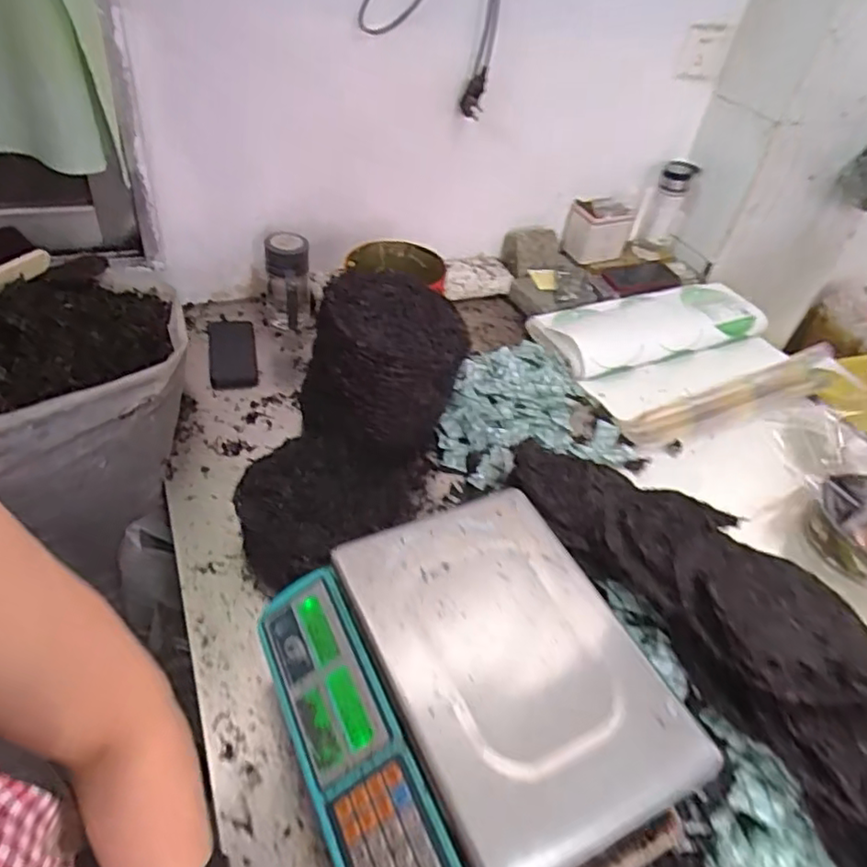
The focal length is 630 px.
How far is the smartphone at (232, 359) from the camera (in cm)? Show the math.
Opposite edges: (232, 321), (232, 389)
Actual size parallel to the image plane ≈ 11.7 cm
Apparent size = 389 − 321 = 68 px
Depth = focal length × actual size / apparent size = 630 × 11.7 / 68 = 108.4 cm
